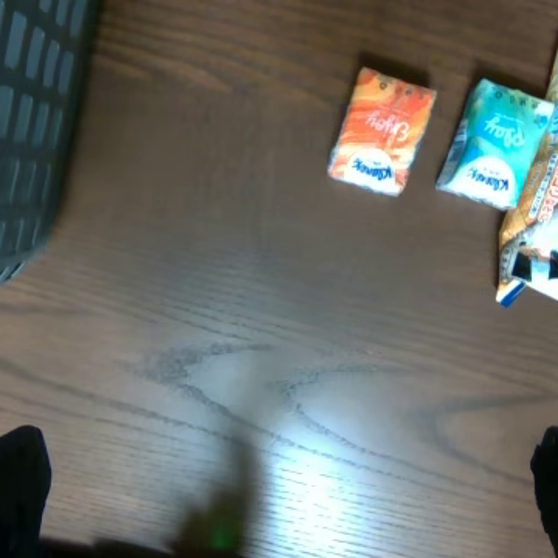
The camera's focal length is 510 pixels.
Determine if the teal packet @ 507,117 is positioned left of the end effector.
no
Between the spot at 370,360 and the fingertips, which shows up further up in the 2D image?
The spot at 370,360 is further up in the 2D image.
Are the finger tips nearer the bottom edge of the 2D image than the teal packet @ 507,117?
Yes.
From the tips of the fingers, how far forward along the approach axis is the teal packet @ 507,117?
26.9 cm from the fingertips.
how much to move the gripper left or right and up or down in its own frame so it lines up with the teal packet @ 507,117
It's 14.4 cm right and 2.4 cm up.
